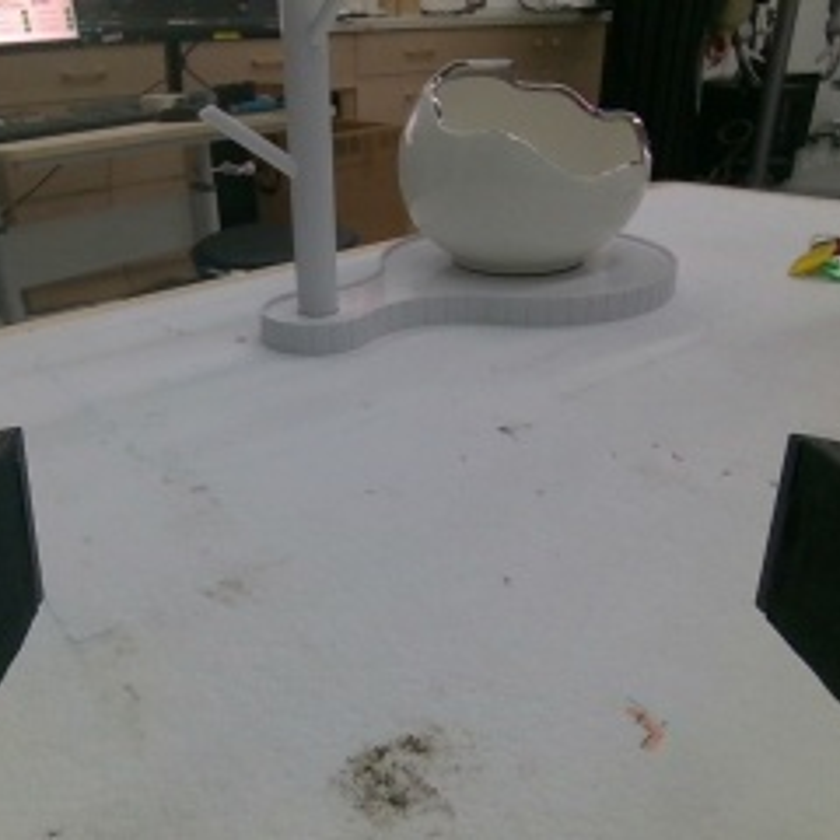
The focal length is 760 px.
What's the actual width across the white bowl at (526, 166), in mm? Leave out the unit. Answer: 124
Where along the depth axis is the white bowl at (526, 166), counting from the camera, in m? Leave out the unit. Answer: 0.370
